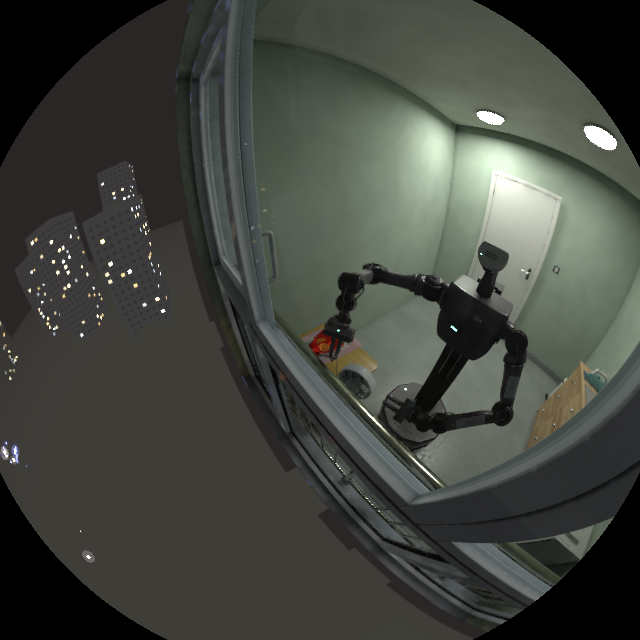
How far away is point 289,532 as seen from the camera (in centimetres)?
2595.2

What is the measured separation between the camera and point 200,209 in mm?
889

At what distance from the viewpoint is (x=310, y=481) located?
1093 millimetres

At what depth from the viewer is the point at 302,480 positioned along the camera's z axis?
32.857m

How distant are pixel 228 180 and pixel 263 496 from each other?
45968mm

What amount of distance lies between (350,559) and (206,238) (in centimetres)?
4640.4

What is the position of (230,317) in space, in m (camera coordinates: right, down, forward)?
(-0.577, -0.016, 1.296)

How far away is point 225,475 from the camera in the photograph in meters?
32.231

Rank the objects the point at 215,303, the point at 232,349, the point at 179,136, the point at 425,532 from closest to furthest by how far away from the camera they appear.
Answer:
the point at 425,532 < the point at 179,136 < the point at 215,303 < the point at 232,349

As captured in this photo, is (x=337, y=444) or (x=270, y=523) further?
(x=270, y=523)

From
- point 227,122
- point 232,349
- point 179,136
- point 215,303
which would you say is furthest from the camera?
point 232,349

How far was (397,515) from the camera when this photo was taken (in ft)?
0.916

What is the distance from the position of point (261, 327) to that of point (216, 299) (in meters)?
0.832

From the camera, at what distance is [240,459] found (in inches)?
1395.17

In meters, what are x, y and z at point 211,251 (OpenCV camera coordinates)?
(-0.582, -0.367, 1.004)

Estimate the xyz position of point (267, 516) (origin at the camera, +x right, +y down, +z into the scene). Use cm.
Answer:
(-1028.5, 3849.5, 2836.3)

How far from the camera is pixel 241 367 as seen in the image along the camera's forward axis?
5.447 ft

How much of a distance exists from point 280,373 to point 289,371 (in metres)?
0.090

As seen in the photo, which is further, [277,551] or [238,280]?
[277,551]

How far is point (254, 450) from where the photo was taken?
3813.2cm

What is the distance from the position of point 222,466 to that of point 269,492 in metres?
11.295

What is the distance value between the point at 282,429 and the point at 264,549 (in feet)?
159.562

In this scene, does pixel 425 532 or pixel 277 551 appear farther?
pixel 277 551
